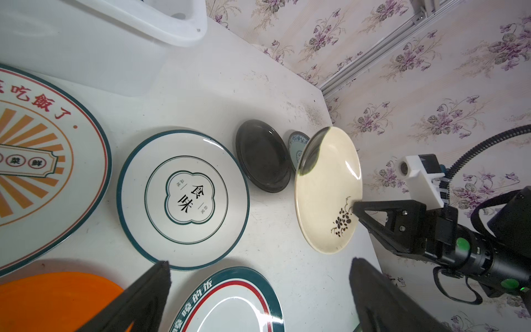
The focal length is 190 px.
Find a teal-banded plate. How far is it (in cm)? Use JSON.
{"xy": [233, 302], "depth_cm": 25.9}
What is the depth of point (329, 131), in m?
0.242
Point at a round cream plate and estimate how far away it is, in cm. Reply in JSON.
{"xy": [183, 192], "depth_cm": 25.8}
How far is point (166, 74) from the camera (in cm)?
31.1
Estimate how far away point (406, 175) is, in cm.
28.4
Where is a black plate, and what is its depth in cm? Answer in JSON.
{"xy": [262, 152], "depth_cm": 39.9}
